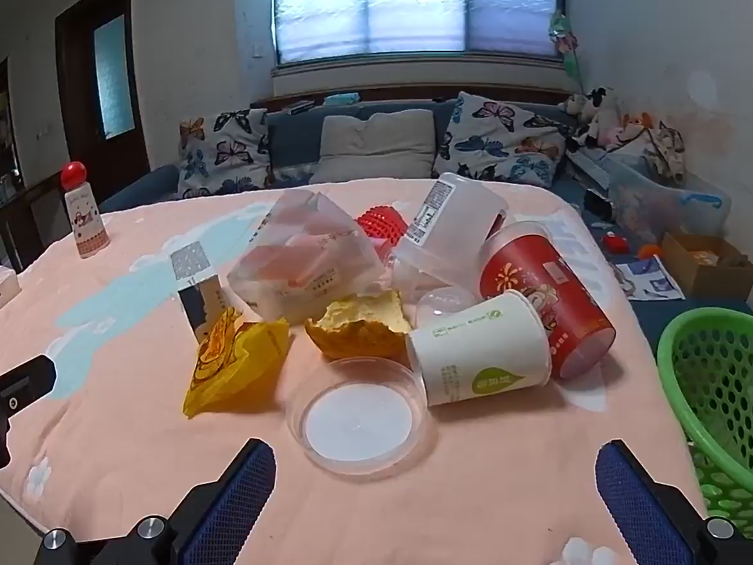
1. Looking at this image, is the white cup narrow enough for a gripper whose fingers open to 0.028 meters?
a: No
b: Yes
a
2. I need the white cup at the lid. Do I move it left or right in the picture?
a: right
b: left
b
